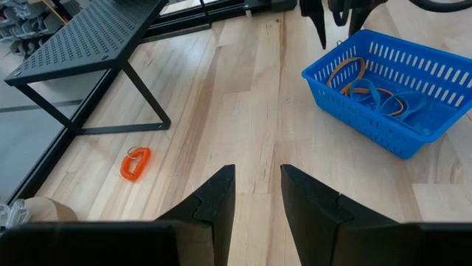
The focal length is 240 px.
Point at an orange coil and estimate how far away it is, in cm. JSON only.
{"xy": [140, 154], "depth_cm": 36.8}
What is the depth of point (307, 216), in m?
0.08
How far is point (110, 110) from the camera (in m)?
0.48
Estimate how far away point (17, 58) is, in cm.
273.7
